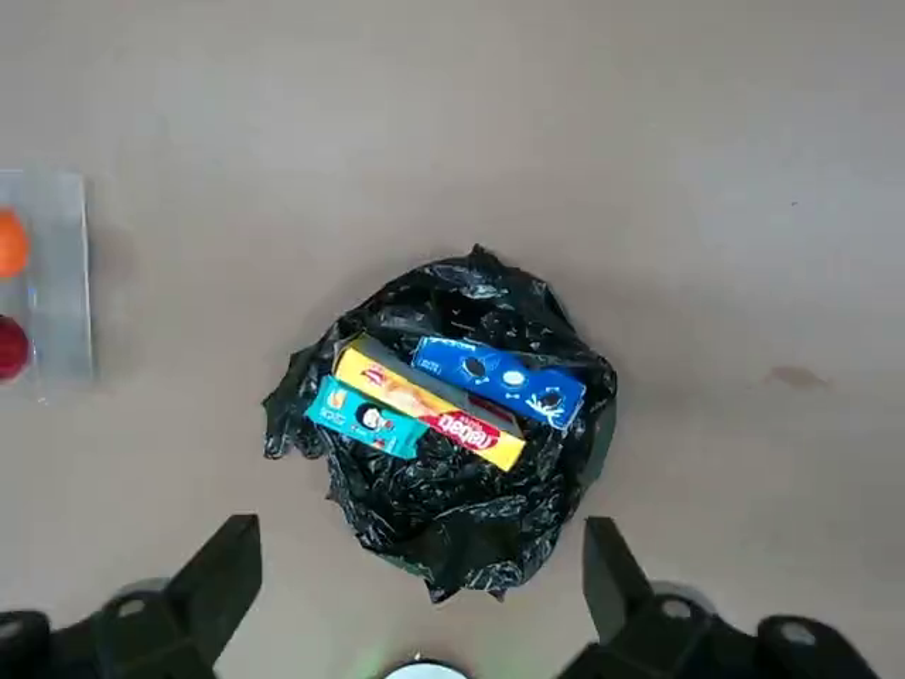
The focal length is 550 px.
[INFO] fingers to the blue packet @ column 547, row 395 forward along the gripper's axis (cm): 40.4
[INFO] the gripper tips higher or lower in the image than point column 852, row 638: higher
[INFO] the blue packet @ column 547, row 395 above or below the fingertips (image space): above
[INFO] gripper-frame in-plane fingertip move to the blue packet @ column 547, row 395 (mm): right 96 / down 50
